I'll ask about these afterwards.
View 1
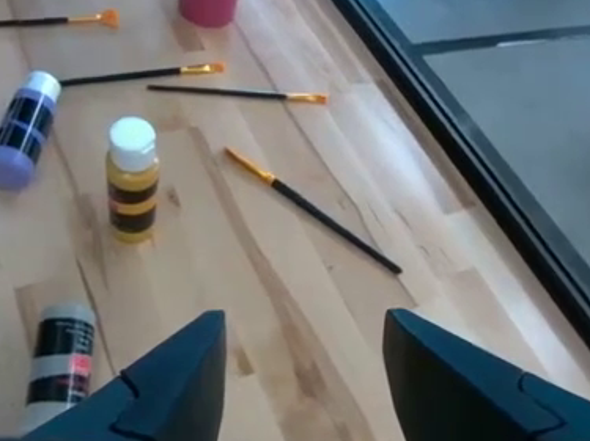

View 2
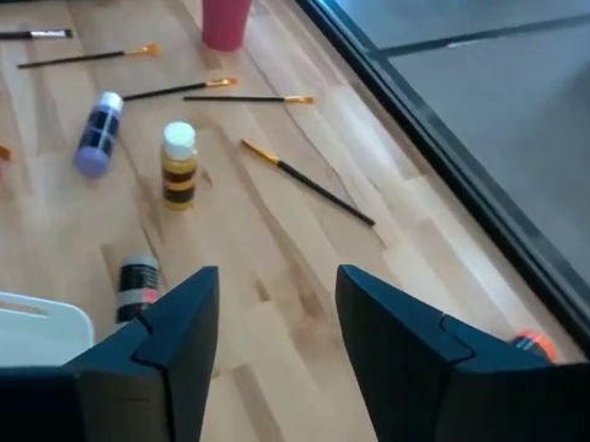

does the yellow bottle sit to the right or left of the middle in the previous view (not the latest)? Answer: Left.
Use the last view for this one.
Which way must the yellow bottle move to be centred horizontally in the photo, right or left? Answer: Right.
